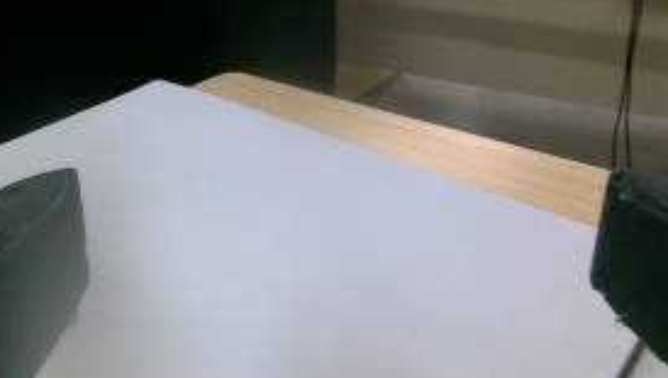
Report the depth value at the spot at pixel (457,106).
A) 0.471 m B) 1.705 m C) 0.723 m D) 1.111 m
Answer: B) 1.705 m
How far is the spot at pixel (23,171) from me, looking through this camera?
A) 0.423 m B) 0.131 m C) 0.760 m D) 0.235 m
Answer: A) 0.423 m
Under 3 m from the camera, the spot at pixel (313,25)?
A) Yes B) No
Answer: A) Yes
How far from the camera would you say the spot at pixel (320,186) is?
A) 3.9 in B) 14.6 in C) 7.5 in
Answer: B) 14.6 in
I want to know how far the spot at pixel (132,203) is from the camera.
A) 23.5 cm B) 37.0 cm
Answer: B) 37.0 cm
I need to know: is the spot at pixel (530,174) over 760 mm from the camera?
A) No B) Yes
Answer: A) No
